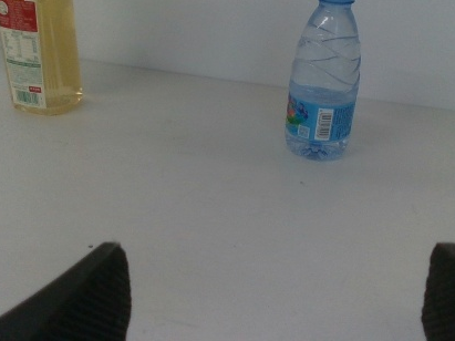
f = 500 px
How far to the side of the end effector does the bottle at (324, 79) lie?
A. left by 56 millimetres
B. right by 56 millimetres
B
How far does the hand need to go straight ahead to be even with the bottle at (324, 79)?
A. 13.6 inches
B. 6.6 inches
A
